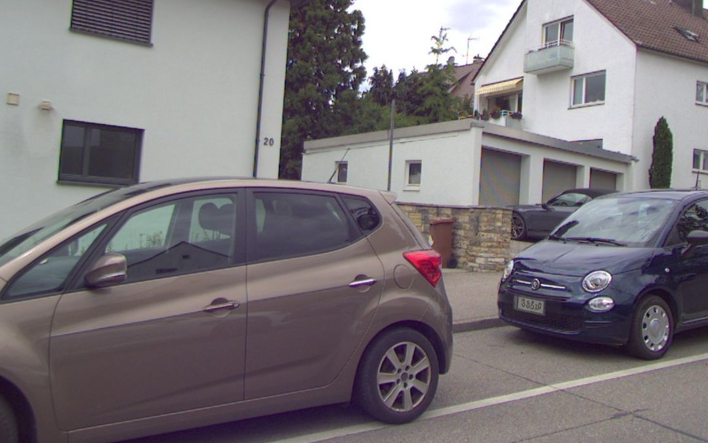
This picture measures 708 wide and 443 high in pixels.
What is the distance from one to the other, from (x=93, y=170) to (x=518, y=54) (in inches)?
967

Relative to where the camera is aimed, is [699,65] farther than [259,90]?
Yes

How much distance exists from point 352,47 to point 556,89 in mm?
12684

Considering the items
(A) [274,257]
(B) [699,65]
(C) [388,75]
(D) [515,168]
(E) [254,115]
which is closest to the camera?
(A) [274,257]

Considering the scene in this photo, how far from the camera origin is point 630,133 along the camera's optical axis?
25847mm

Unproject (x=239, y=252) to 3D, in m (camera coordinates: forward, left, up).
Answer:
(3.87, 0.69, -0.18)

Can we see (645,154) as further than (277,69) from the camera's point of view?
Yes

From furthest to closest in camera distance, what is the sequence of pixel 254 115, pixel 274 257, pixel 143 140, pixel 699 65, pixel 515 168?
pixel 699 65 → pixel 515 168 → pixel 254 115 → pixel 143 140 → pixel 274 257

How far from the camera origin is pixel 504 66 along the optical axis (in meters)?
32.6

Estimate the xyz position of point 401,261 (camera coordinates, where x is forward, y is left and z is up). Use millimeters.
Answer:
(4489, -324, -262)

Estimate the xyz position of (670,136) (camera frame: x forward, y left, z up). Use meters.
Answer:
(26.93, -12.95, 3.37)

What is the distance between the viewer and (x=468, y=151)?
16.1 m

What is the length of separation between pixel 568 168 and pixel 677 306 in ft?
48.5

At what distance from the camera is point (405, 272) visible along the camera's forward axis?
443 centimetres

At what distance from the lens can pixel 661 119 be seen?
1003 inches

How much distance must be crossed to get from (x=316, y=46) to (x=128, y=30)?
2385cm

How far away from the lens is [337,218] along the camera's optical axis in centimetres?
433

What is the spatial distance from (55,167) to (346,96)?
81.1 feet

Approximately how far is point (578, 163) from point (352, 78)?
18777 millimetres

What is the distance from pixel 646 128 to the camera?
26.2 m

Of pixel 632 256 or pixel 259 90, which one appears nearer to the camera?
pixel 632 256

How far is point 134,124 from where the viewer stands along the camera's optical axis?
41.0 feet

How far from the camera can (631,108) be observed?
25753 mm
